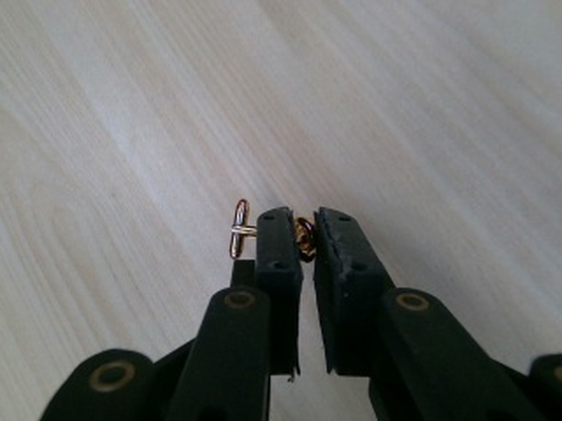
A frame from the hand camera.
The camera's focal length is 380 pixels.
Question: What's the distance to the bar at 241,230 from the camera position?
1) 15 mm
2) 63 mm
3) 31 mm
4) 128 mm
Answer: 4) 128 mm

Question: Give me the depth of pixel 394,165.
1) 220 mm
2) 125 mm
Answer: 2) 125 mm

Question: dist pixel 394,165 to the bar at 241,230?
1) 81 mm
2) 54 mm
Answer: 2) 54 mm

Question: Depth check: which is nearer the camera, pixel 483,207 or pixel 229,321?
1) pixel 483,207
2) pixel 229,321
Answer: 2) pixel 229,321

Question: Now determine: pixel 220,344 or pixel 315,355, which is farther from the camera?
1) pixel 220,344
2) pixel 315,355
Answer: 2) pixel 315,355

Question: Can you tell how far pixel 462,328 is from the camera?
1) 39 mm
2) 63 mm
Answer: 2) 63 mm

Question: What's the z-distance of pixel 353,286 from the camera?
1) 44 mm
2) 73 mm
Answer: 2) 73 mm

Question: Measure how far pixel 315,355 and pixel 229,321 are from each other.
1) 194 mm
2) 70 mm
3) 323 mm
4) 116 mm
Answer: 2) 70 mm

